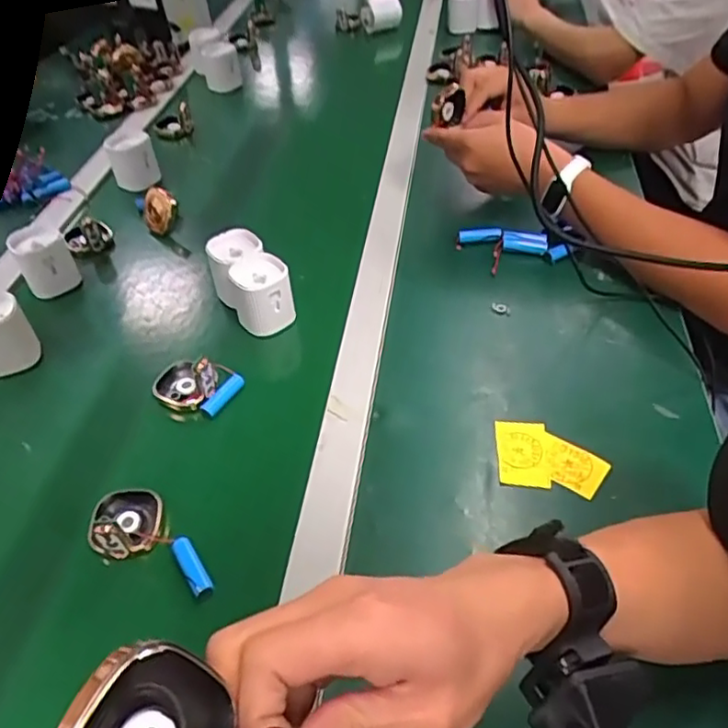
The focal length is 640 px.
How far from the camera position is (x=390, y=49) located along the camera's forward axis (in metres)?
1.443

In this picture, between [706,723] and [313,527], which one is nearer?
[706,723]

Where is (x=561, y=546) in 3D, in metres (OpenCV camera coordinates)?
(0.095, 0.088, 0.307)

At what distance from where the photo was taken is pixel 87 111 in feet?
3.792

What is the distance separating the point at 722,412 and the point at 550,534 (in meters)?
0.540

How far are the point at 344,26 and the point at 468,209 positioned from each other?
841 mm

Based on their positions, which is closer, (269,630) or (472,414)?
(269,630)

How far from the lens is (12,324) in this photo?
0.646 m

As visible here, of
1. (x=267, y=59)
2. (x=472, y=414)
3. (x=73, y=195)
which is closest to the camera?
(x=472, y=414)

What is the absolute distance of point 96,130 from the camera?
1127 mm

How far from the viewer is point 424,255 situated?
72.6 centimetres

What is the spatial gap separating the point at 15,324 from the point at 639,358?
0.623 metres

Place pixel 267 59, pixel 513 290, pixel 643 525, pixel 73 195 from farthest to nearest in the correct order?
pixel 267 59, pixel 73 195, pixel 513 290, pixel 643 525

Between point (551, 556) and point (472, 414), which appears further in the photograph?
point (472, 414)

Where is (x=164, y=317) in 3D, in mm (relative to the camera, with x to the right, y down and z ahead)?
(-230, -54, 738)

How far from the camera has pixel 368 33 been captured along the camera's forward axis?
4.746 ft

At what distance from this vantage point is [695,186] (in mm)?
1280

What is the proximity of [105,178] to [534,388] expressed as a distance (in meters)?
0.694

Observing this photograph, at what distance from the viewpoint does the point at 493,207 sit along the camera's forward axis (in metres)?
0.806

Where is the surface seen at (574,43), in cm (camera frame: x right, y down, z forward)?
(36.0, -54.9, 109.4)

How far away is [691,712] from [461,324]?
39.1cm

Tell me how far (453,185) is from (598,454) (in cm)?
49.3

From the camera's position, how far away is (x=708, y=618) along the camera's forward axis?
0.346 meters
